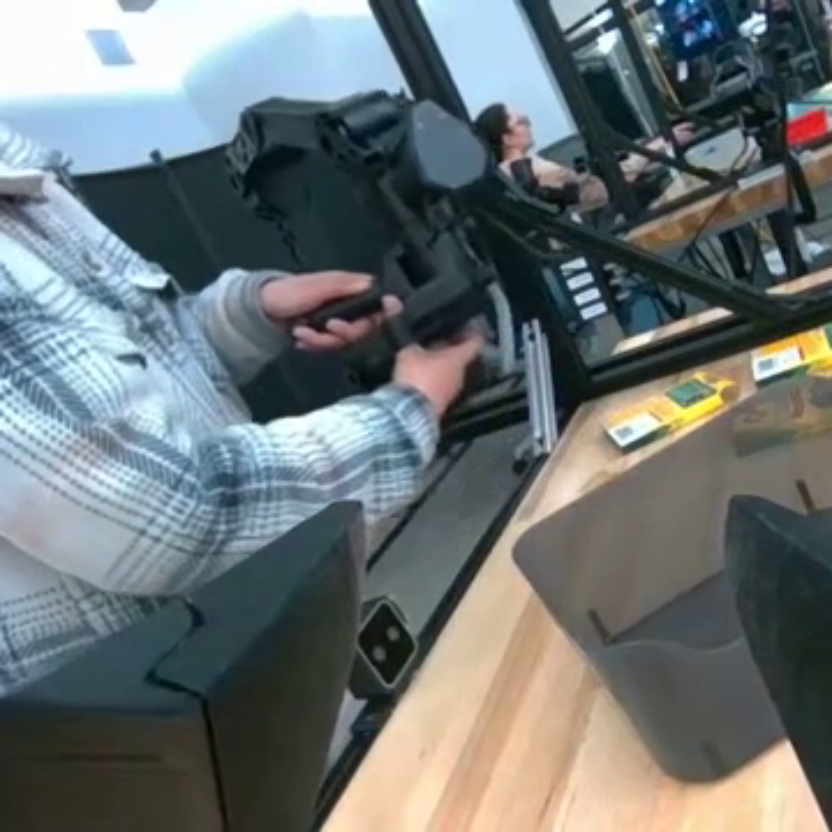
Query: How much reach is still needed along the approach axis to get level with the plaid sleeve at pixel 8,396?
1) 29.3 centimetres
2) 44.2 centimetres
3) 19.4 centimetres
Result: 1)
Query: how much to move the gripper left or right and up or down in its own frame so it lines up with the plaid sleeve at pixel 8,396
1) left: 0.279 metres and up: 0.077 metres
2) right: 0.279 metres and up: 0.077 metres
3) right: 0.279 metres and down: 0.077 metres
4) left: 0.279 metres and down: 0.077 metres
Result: 4)
